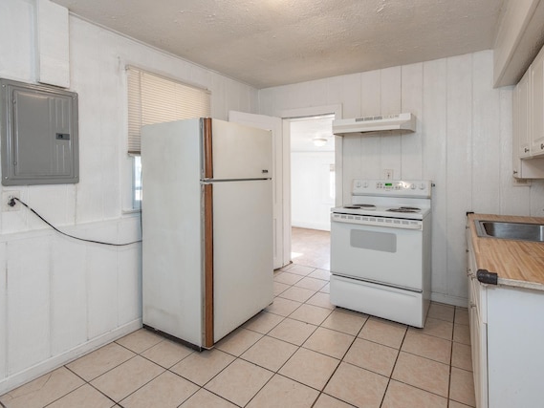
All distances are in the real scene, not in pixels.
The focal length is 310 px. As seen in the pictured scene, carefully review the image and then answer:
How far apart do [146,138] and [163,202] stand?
1.73 feet

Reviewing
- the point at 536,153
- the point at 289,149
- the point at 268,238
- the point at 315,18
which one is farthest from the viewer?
the point at 289,149

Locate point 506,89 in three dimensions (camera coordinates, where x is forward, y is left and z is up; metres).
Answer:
(2.62, -2.05, 1.01)

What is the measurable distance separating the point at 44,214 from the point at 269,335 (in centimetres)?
180

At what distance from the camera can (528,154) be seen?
2.05m

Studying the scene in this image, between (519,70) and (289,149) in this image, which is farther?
(289,149)

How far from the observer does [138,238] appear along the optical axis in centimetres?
262

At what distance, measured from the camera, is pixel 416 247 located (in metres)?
2.43

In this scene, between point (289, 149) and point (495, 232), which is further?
point (289, 149)

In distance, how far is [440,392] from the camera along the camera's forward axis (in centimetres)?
178

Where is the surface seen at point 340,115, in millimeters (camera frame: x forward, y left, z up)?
(3450, -780, 1002)

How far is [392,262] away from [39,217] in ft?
8.46

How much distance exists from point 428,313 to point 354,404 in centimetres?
144

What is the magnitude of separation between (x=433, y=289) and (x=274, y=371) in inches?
75.3

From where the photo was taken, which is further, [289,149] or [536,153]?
[289,149]

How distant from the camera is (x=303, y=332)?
2.49 m

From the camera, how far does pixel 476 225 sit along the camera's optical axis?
83.1 inches

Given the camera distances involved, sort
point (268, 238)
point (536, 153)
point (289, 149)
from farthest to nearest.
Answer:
point (289, 149)
point (268, 238)
point (536, 153)

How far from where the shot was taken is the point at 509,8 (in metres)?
1.86

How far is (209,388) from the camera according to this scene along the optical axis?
1.88 metres

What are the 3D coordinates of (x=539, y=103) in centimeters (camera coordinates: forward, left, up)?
(177, -159, 60)

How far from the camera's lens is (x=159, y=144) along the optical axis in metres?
2.37

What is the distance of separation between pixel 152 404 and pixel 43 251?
118cm
